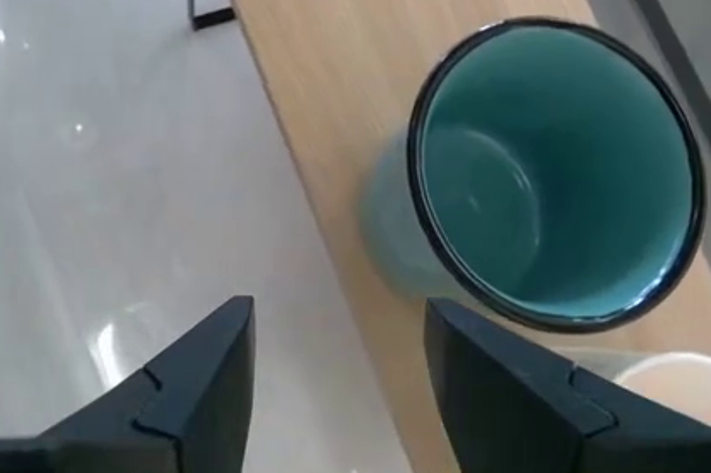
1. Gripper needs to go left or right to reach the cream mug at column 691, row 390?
right
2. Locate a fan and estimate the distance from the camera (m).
Not in this picture
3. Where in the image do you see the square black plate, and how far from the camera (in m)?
Not in frame
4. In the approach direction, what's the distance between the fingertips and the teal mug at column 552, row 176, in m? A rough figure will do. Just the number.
0.16
